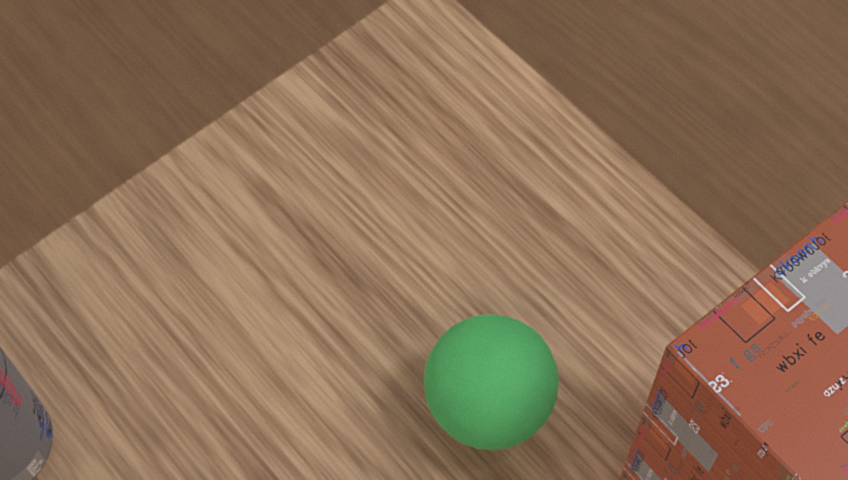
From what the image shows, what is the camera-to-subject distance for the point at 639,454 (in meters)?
0.484

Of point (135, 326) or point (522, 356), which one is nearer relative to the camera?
point (522, 356)

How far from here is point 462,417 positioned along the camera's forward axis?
0.531m

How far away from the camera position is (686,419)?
0.428 meters

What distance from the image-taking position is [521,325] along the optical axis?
54.5cm

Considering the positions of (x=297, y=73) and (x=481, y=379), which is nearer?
(x=481, y=379)

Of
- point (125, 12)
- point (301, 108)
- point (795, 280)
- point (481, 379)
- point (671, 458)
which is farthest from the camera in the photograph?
point (125, 12)

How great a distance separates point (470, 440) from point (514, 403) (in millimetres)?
27

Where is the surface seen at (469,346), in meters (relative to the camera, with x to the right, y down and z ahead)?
(0.018, 0.043, 0.532)

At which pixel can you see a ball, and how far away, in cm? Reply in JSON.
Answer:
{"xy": [491, 381], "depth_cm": 52.5}

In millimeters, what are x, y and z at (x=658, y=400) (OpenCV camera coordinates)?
(78, 54, 438)

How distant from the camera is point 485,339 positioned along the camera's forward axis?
53.2 centimetres

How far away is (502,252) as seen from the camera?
614 mm

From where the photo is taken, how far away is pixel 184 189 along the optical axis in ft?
2.081

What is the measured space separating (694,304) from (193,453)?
23.4 cm

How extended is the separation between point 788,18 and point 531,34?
291mm

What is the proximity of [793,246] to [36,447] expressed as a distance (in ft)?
1.054

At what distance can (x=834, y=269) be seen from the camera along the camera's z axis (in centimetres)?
41.7
